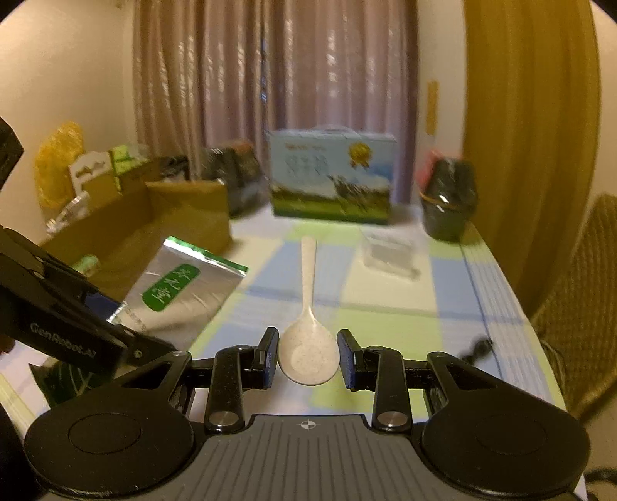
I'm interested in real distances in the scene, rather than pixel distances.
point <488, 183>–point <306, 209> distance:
0.512 m.
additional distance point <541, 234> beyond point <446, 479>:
0.644 m.
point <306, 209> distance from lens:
0.650 m.
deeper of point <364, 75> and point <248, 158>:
Point <364, 75>.
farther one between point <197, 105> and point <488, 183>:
Point <197, 105>.
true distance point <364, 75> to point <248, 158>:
1.031 m.
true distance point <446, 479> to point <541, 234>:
0.966 m.
